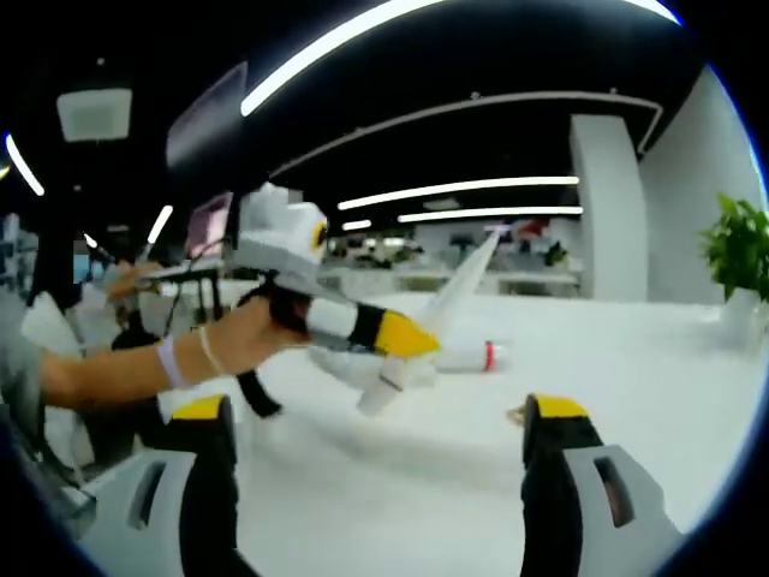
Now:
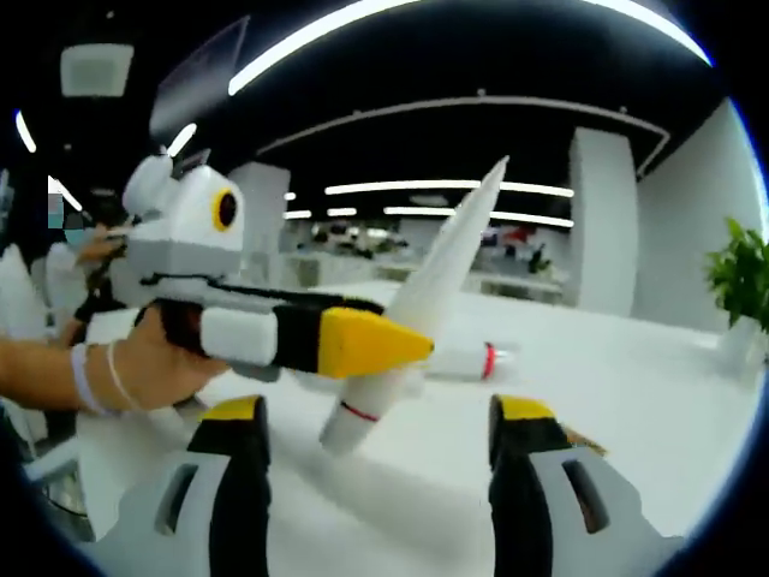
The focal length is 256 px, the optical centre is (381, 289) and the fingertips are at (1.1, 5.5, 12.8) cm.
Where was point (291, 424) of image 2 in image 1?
[325, 408]
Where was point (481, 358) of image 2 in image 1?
[482, 355]
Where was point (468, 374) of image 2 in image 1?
[473, 368]
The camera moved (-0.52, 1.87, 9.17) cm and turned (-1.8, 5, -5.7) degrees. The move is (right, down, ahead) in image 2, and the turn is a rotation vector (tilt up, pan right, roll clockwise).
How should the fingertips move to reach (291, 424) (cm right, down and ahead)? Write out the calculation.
Same point in image 1: (325, 408)
Lens distortion: too large to triangulate
Estimated depth: about 17.0 cm
Right of the camera: about -7.0 cm
Down from the camera: about 10.6 cm
Offset = (right, down, depth) - fingertips = (-7.0, 10.6, 17.0) - (1.1, 5.5, 12.8) = (-8.1, 5.1, 4.2) cm
Is that point where the fingertips would close? no
